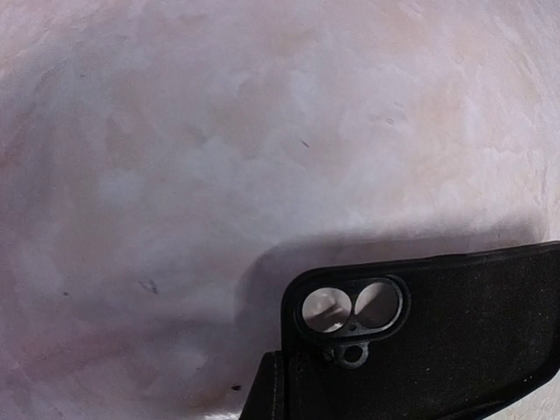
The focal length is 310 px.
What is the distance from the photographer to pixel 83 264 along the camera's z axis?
9.6cm

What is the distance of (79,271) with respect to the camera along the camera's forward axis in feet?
0.31

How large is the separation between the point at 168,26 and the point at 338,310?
0.417ft

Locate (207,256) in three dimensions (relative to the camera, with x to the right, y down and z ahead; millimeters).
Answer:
(-25, 16, 103)

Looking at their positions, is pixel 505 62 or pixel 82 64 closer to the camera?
pixel 82 64

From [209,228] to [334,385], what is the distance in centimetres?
7.1

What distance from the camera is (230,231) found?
0.10 metres

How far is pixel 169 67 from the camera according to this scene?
104 mm

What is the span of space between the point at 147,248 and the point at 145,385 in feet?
0.17

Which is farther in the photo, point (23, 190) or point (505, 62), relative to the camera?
point (505, 62)

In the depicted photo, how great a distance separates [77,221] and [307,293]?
0.280 feet

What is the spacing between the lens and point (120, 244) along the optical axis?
0.10 m

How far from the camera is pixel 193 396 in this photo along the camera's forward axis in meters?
0.10

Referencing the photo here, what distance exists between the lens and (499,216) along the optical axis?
0.12 metres

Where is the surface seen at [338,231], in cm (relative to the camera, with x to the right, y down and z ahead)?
(2.1, 0.8, 11.0)

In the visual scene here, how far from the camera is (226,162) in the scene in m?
0.11

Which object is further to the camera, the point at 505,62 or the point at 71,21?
the point at 505,62

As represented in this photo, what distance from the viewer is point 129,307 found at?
0.10m

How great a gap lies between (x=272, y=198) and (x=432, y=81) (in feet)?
0.30

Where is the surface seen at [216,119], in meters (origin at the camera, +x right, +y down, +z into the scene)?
(-0.023, -0.032, 0.106)

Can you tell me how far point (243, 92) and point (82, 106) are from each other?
0.210 feet
